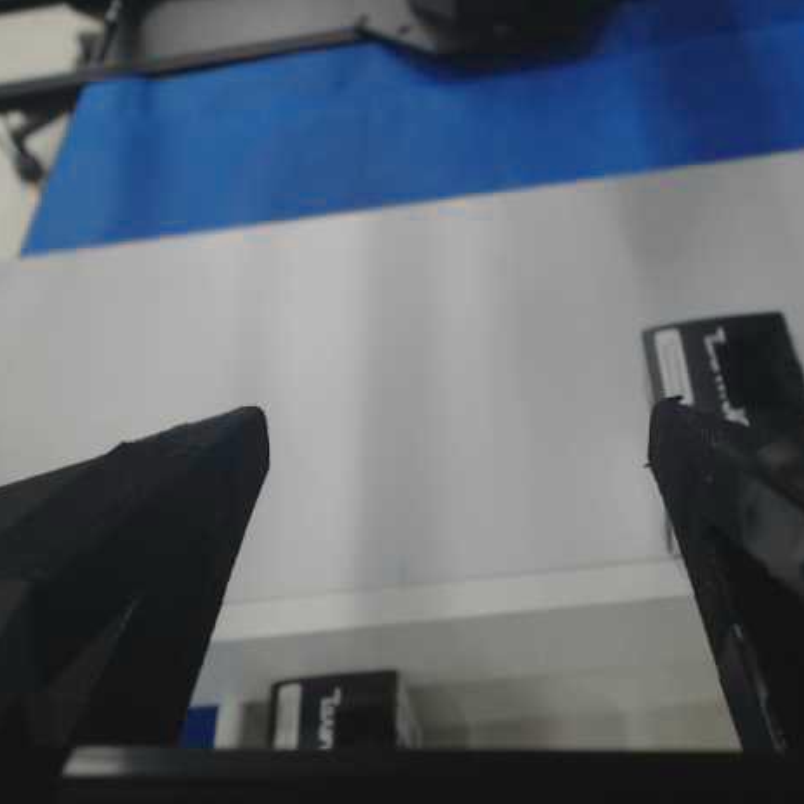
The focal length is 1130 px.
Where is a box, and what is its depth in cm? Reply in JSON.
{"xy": [342, 709], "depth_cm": 38.5}
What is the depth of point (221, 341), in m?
0.49
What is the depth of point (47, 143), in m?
2.23
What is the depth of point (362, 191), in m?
0.69
